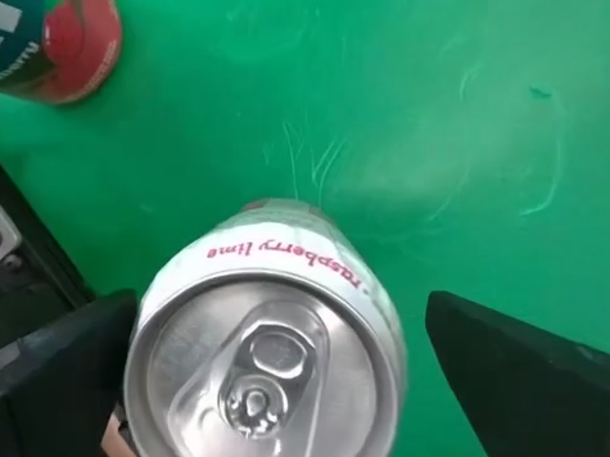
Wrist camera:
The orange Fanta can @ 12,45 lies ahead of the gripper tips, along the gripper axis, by 5 cm.
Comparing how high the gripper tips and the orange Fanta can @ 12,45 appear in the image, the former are lower.
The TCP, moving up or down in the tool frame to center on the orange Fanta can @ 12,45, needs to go 7 cm up.
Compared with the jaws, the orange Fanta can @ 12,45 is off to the left.
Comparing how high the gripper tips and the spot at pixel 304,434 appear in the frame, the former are higher.
